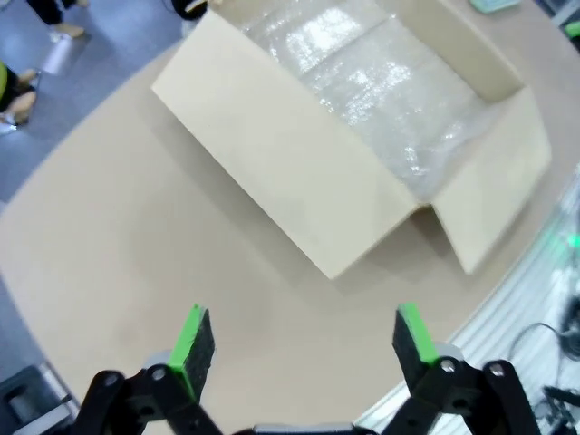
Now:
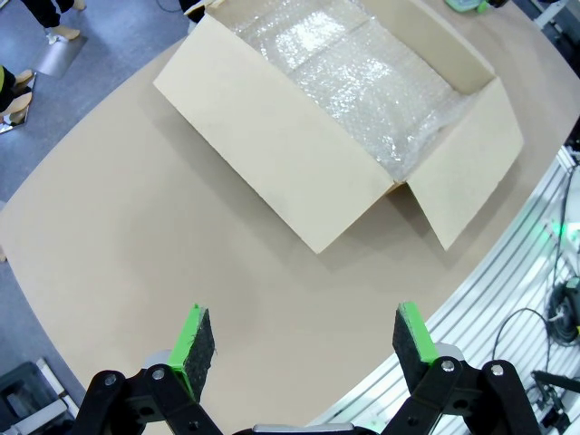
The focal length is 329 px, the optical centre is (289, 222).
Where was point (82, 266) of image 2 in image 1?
[79, 284]
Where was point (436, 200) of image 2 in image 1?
[462, 222]
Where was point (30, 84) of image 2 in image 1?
[33, 83]
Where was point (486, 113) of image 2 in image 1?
[514, 125]
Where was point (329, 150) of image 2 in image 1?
[347, 166]
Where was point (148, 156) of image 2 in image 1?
[147, 166]
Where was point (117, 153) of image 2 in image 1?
[114, 163]
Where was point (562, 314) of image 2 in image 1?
[574, 329]
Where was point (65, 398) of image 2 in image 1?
[68, 403]
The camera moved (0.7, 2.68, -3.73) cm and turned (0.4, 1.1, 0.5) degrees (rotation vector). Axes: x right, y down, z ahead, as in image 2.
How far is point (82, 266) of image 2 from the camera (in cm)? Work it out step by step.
Match in image 1: (79, 284)
Lens distortion: too large to triangulate
Depth ≈ 42.8 cm
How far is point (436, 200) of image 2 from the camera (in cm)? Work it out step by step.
Match in image 1: (462, 222)
Lens distortion: too large to triangulate
Depth ≈ 37.1 cm
